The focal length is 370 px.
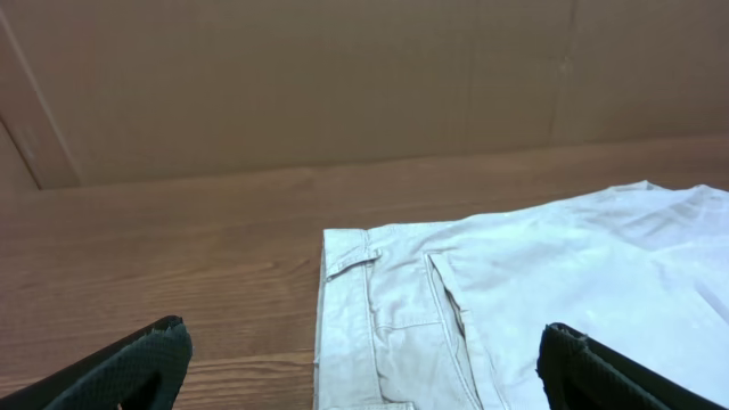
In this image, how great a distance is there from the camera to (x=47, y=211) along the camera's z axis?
20.97 inches

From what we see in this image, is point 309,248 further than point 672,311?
Yes

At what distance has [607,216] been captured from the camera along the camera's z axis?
391mm

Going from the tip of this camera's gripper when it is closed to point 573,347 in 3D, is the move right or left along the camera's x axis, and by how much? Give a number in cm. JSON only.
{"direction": "right", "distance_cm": 4.7}

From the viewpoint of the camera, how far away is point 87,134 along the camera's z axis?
57.1 cm

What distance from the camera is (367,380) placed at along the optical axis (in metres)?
0.264

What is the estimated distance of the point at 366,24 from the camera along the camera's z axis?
1.699 ft

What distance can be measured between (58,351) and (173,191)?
29.2 centimetres

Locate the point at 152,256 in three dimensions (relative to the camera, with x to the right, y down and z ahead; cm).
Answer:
(-24.4, 5.8, 41.9)

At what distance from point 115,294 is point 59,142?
14.20 inches

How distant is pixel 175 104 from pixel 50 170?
0.249 metres

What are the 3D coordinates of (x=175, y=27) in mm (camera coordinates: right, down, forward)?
(-261, -244, 503)

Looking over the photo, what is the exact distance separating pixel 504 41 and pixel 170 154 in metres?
0.545

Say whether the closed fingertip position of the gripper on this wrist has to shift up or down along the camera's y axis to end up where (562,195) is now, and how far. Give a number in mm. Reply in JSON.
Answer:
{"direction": "up", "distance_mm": 47}

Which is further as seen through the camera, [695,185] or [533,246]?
[695,185]

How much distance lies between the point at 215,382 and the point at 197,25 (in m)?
0.459

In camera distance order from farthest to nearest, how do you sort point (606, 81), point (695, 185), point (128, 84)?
point (606, 81), point (128, 84), point (695, 185)

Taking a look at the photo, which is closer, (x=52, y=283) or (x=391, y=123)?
(x=52, y=283)

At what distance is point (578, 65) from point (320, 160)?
1.411ft

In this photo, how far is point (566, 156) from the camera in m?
0.587

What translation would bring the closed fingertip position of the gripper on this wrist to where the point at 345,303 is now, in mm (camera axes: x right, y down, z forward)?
(-17, 52, 229)

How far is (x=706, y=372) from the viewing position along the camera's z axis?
257mm

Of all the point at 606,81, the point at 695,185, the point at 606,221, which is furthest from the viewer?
the point at 606,81

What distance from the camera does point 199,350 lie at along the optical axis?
301 mm

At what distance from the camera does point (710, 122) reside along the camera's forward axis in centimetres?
63.2

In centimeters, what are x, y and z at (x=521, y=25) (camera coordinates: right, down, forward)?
(22.5, -26.2, 53.3)

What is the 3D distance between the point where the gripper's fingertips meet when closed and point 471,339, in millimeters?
219
